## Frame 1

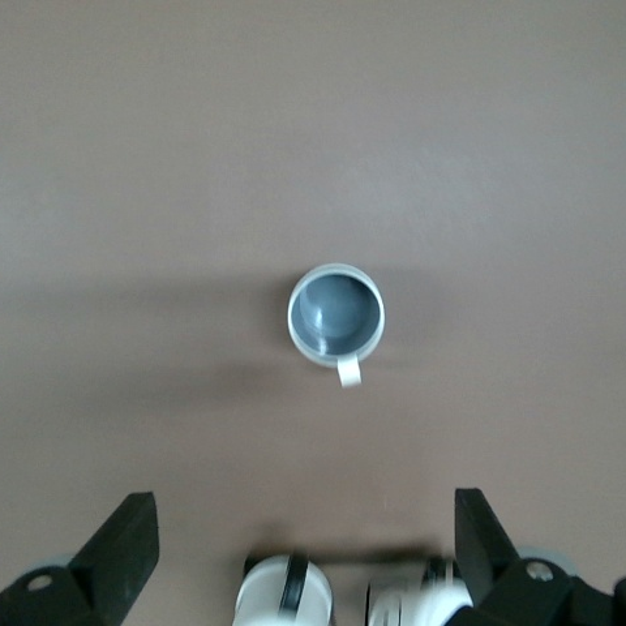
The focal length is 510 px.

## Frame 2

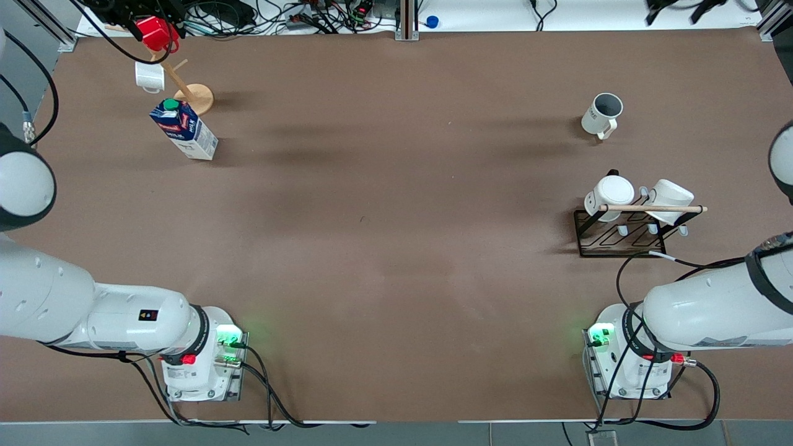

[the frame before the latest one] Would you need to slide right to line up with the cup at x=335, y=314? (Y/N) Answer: Y.
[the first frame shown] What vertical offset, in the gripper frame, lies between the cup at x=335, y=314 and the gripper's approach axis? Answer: 0.020 m up.
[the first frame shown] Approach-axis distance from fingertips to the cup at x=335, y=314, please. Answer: 0.344 m.
